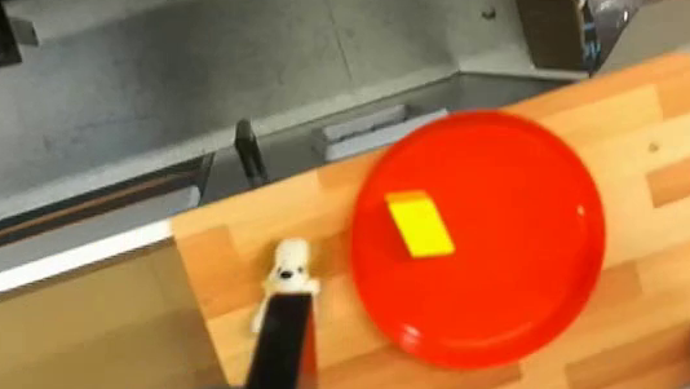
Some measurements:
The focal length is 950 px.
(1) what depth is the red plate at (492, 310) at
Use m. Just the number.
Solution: 0.657
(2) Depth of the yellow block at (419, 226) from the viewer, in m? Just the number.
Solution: 0.636
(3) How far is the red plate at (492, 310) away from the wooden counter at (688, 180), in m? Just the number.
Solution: 0.171
